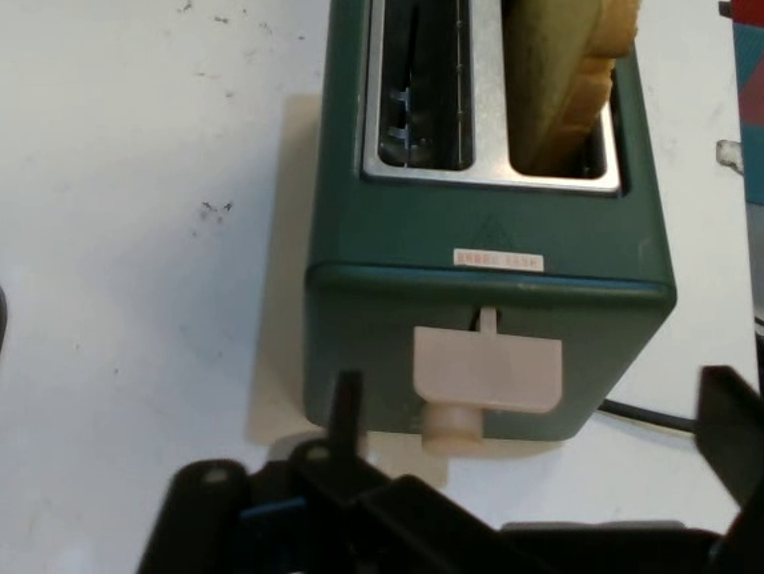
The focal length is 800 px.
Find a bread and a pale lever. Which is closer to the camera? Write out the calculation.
Bread: at (571, 43), depth ≈ 29.9 cm
Pale lever: at (489, 366), depth ≈ 26.9 cm
Comparison: 26.9 < 29.9
Answer: pale lever
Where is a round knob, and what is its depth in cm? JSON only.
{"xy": [451, 429], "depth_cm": 31.3}
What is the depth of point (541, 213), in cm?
27.9
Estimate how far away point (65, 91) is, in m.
0.50
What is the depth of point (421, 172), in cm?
28.6
